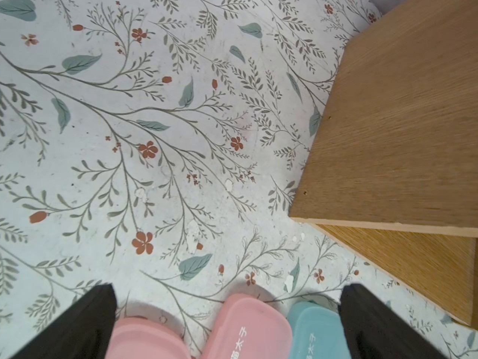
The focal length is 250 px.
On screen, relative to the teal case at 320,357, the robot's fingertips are higher.
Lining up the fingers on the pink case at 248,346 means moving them 11 millimeters to the right and 144 millimeters down.
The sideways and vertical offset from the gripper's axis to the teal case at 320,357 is 81 millimeters to the right and 179 millimeters down.
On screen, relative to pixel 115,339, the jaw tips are higher.
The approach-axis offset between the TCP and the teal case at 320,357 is 68 millimeters.
